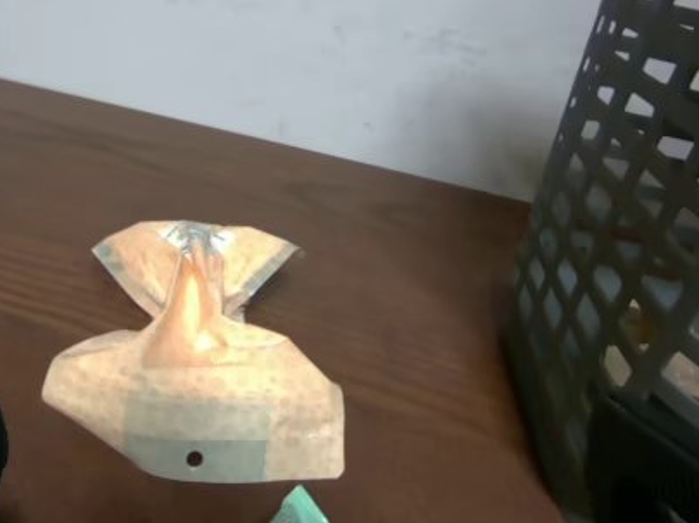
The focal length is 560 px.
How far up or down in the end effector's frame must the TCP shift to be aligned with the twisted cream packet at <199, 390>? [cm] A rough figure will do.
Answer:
down 11 centimeters
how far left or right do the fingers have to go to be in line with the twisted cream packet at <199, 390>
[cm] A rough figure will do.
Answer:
left 3 centimeters
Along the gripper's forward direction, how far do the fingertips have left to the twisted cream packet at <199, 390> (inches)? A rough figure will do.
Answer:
5 inches
